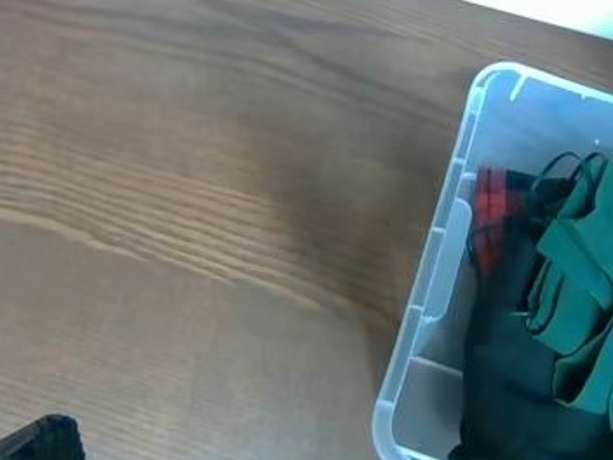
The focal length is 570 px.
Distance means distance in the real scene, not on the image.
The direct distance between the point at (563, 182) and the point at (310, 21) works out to 29.8 centimetres.
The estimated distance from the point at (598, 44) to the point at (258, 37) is 34.1 centimetres.
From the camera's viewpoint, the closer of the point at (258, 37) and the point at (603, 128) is the point at (603, 128).
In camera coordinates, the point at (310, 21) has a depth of 56.1 centimetres.
